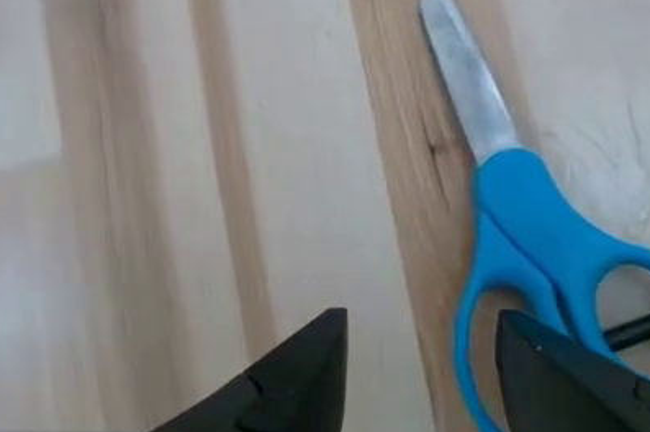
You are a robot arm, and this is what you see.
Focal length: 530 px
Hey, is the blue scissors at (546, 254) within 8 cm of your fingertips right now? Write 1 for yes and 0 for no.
1

